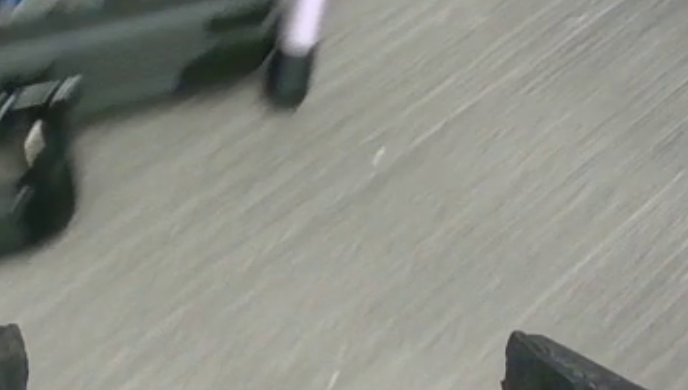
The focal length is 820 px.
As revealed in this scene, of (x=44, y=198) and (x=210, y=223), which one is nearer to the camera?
(x=44, y=198)

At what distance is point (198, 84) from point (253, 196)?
0.05 meters

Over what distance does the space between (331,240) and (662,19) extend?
21.3cm

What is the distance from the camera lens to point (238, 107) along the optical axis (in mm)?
359

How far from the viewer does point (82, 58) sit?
29.9 cm

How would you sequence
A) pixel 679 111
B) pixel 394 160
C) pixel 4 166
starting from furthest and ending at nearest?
pixel 679 111
pixel 394 160
pixel 4 166

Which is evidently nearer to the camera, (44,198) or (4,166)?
(44,198)

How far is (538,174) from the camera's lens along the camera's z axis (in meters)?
0.36

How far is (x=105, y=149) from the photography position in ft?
1.11

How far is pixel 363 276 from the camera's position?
326 millimetres

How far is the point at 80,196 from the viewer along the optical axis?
32.5 centimetres

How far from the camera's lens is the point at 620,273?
13.57 inches

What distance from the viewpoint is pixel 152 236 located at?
32.1cm

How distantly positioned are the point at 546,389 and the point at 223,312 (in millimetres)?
197

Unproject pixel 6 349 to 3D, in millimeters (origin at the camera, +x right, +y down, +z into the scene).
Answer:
(-58, 26, 134)

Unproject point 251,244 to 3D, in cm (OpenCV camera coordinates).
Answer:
(-3.7, 2.0, 32.6)

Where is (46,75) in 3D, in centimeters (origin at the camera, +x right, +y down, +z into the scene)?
(-10.7, -4.3, 29.0)

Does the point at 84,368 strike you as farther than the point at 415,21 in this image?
No

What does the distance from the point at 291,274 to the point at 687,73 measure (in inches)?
8.70

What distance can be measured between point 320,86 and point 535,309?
0.13 metres

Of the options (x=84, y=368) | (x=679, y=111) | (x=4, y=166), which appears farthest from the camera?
(x=679, y=111)

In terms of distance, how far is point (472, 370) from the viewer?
313 mm

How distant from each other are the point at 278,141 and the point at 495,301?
4.40 inches
